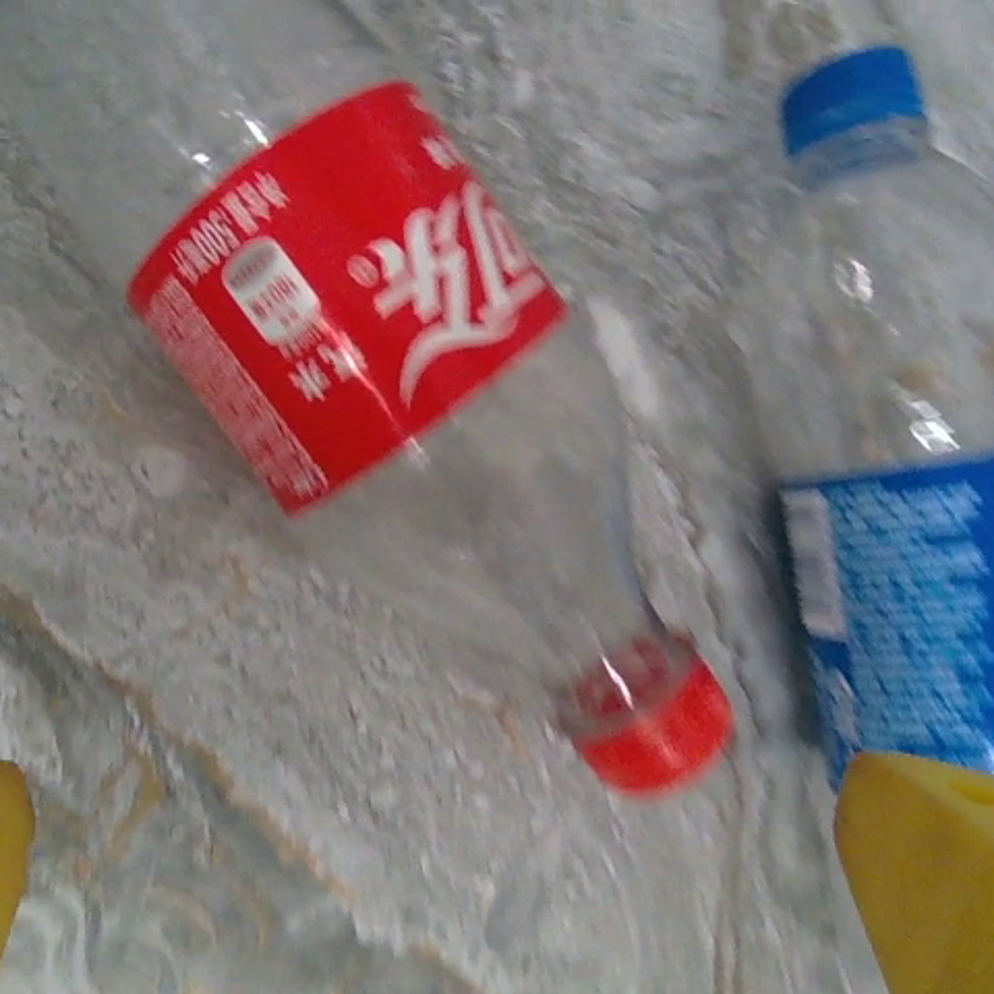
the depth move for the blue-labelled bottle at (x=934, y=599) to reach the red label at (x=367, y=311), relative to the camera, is closer
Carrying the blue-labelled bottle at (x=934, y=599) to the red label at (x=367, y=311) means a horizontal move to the left in the frame.
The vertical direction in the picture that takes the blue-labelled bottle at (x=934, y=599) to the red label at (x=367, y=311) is up.
